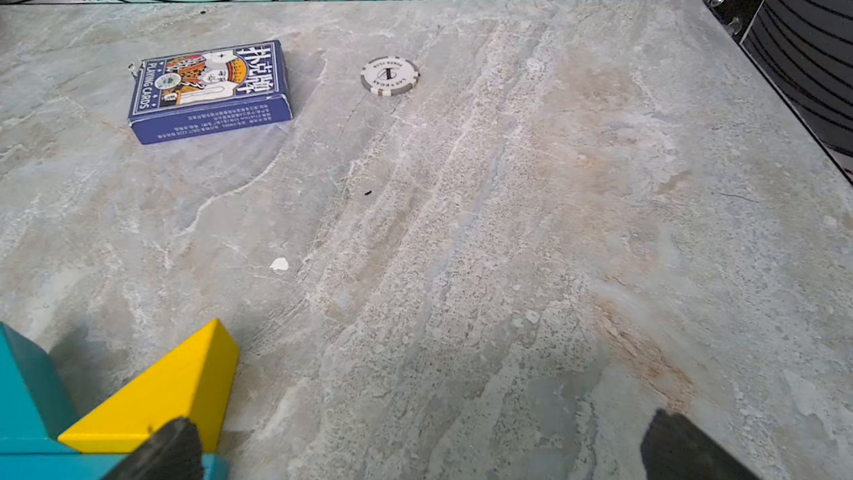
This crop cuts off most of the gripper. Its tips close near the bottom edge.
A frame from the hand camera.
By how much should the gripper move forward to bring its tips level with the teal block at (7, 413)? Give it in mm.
46 mm
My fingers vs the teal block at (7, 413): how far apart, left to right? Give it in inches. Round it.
5 in left
